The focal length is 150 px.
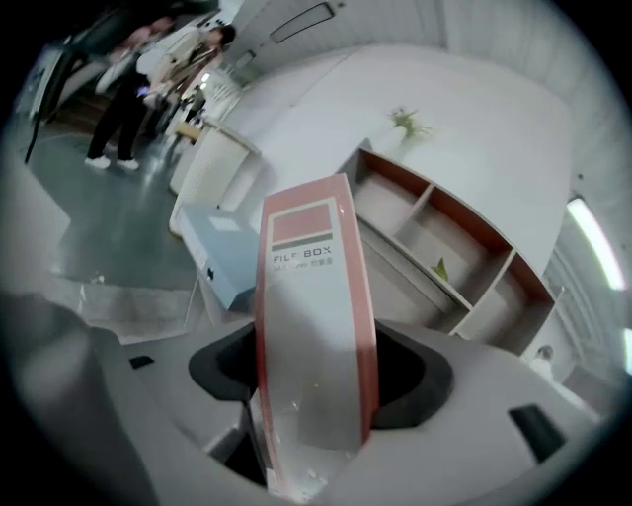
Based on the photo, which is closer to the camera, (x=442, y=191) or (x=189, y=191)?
(x=442, y=191)

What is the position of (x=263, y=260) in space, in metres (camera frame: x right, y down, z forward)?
(-0.044, 0.010, 0.109)

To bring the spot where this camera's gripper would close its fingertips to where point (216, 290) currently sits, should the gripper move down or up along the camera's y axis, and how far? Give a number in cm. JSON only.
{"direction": "down", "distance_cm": 3.6}

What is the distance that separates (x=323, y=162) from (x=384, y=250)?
1.848 ft

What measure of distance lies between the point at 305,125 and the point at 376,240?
96.8cm

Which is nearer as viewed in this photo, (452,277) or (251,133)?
(452,277)

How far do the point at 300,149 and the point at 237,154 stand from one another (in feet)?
1.275

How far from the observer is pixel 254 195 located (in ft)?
3.332

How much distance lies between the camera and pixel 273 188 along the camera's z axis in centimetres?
91.5

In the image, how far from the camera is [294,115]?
3.233 feet

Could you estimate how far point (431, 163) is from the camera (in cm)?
47.3

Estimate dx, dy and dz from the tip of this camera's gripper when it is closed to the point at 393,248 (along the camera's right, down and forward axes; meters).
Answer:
(0.262, -0.049, 0.387)

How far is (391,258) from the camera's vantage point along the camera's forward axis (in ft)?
1.632

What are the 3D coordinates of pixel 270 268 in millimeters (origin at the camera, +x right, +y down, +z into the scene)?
(-37, 15, 106)

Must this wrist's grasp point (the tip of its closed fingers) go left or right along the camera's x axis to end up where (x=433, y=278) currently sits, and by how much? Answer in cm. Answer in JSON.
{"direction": "right", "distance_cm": 32.3}

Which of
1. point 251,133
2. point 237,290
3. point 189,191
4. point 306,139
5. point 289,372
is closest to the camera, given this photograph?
point 289,372

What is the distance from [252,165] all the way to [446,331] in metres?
1.558

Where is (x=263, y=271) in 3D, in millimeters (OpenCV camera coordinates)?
(-43, 18, 106)

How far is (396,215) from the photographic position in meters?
0.518

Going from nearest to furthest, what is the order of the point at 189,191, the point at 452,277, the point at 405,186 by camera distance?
1. the point at 452,277
2. the point at 405,186
3. the point at 189,191

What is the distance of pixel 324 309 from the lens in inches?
3.42

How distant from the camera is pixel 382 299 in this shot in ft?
1.638

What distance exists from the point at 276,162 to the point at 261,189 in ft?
0.724

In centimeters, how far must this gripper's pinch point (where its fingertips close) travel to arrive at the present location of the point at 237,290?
21.7

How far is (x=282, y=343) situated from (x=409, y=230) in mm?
541

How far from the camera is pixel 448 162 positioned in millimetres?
435
